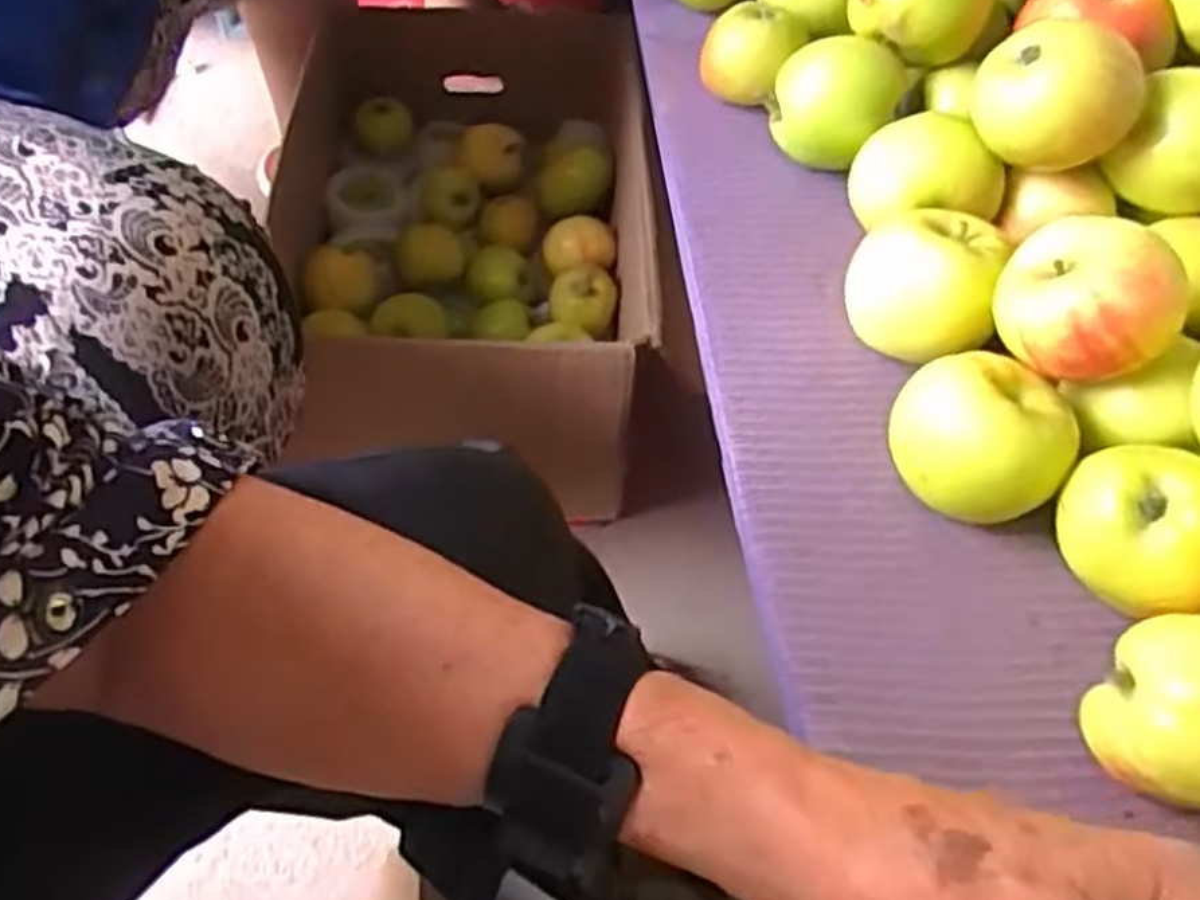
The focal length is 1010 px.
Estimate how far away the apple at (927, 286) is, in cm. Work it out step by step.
Opposite edges: (843, 284), (996, 284)
Actual size ≈ 6.8 cm
Apparent size = 996 - 843 = 153 px
Depth = focal length × actual size / apparent size = 1010 × 6.8 / 153 = 44.9 cm
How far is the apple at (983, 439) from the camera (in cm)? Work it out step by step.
Opposite edges: (886, 439), (1080, 439)
Actual size ≈ 7.7 cm
Apparent size = 1080 - 886 = 194 px
Depth = focal length × actual size / apparent size = 1010 × 7.7 / 194 = 40.1 cm
